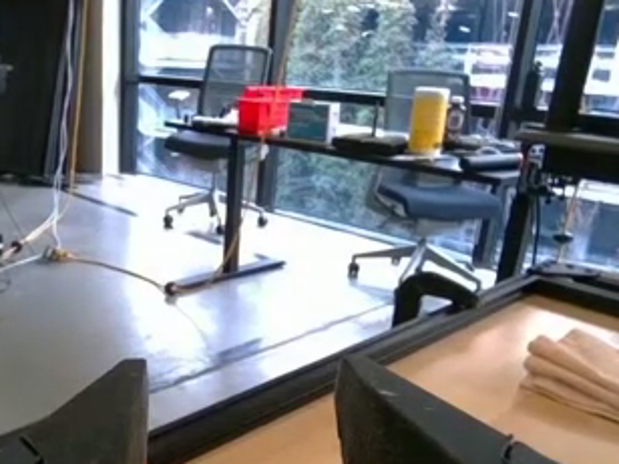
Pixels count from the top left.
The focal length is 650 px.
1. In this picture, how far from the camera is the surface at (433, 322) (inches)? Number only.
26.0
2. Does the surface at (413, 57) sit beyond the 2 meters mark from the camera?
yes
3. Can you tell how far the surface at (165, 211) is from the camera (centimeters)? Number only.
432.4
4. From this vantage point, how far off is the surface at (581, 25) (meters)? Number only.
1.142
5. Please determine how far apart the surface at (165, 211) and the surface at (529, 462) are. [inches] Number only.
172.0
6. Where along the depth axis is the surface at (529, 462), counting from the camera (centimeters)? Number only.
7.3
